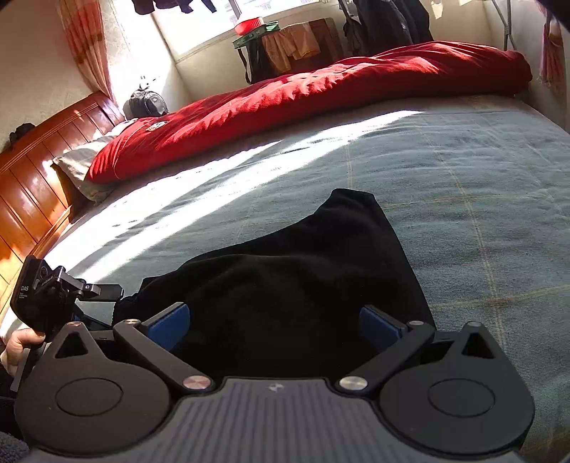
- Which sits further from the lens, the blue-grey bedspread at x=463, y=185 or the surface at x=290, y=72?
- the surface at x=290, y=72
- Which sits further from the lens, the surface at x=97, y=114 or the surface at x=233, y=205?
- the surface at x=97, y=114
- Which sits further from the lens, the surface at x=403, y=125 or the surface at x=121, y=76?
- the surface at x=121, y=76
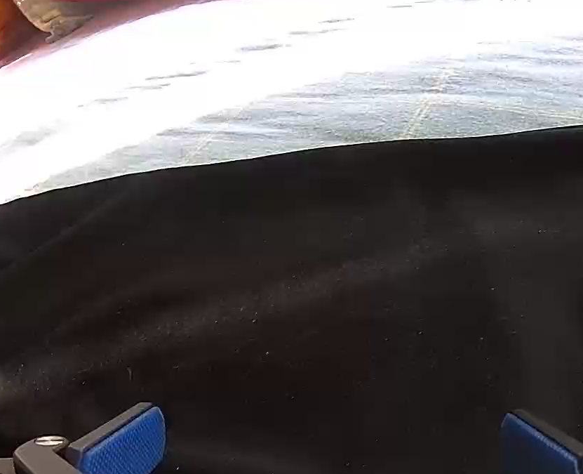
- Which sits further from the lens, the surface at x=70, y=456 or the surface at x=549, y=166?
- the surface at x=549, y=166
- Which sits further from the lens, the surface at x=128, y=255 or the surface at x=566, y=56?
- the surface at x=566, y=56
- Which sits further from the lens, the surface at x=362, y=170 or the surface at x=455, y=425?
- the surface at x=362, y=170
